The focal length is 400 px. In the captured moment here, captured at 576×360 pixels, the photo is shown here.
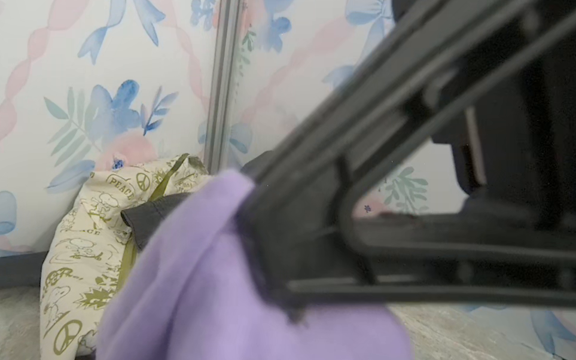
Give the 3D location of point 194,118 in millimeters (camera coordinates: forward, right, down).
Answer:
(794, -195, -116)

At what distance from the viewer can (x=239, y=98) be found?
2.710ft

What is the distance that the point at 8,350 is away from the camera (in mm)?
398

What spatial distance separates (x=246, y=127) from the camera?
839mm

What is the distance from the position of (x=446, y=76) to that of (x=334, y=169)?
2.1 centimetres

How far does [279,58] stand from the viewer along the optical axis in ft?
2.502

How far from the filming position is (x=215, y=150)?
86.9 centimetres

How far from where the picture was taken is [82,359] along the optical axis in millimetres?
319

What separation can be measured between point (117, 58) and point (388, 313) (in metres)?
0.608

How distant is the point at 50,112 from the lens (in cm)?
50.3

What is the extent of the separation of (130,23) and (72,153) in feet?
0.683

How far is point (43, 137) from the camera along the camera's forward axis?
0.504 m

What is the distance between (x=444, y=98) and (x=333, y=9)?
0.680 metres

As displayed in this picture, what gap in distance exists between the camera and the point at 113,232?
53.2 centimetres

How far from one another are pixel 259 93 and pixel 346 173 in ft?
2.494

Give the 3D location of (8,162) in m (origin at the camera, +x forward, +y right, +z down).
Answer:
(0.469, -0.369, -0.021)

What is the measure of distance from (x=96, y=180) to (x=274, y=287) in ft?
1.931

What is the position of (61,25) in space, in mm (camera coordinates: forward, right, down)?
(479, -298, -190)
